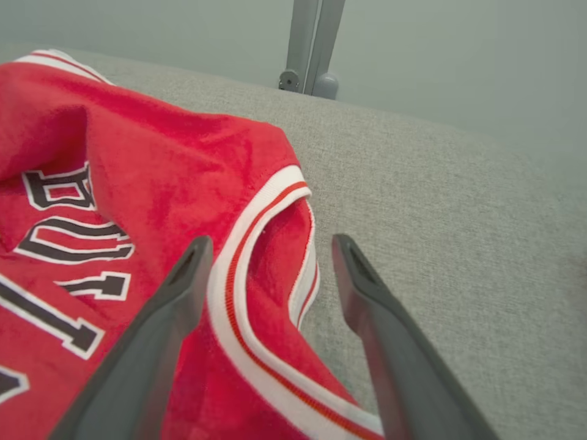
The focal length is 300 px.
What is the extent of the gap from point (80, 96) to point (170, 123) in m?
0.041

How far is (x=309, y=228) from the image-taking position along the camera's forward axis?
0.459 ft

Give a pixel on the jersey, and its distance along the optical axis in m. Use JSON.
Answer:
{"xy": [143, 158], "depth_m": 0.122}

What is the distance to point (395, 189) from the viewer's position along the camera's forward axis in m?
0.206

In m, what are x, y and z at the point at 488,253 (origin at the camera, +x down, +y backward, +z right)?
(0.019, -0.187, 0.113)

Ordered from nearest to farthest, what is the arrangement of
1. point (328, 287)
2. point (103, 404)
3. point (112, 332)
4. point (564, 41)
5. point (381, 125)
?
point (103, 404)
point (112, 332)
point (328, 287)
point (381, 125)
point (564, 41)

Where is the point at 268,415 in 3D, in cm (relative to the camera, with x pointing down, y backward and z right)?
(6.3, -9.6, -0.8)

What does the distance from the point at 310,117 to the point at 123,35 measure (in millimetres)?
499

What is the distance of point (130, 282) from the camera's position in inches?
4.72

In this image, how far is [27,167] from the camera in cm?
13.7

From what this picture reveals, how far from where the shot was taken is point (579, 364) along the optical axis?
15.6cm

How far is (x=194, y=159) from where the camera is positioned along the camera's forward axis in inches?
5.38

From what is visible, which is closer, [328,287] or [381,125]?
[328,287]

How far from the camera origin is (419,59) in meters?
0.489

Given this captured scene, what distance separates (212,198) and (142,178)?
1.21 inches

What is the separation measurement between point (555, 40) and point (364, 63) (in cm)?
25.5

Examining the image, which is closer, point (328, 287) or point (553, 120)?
point (328, 287)

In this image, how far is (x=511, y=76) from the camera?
482mm
